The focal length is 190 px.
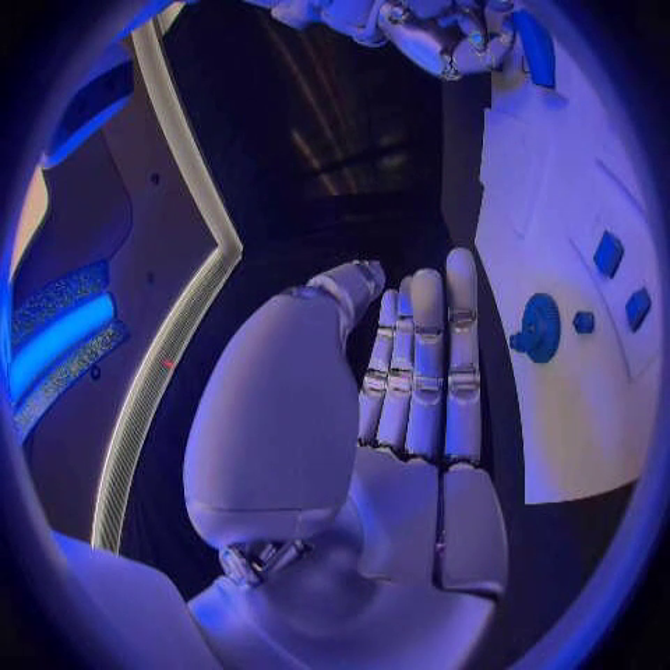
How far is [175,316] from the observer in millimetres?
954

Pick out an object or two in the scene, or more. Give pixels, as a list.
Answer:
- pale curved band [168,349]
- glowing blue strip [56,342]

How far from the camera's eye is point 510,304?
22.3cm
